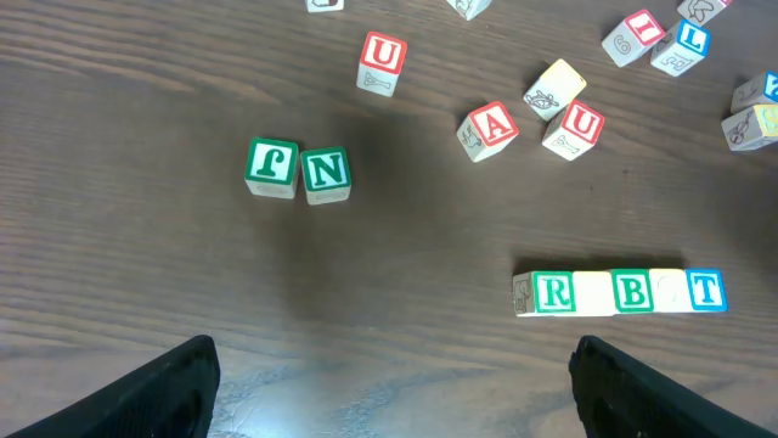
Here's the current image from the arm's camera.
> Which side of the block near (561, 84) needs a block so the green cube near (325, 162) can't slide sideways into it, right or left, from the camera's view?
left
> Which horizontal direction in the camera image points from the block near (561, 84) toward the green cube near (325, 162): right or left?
left
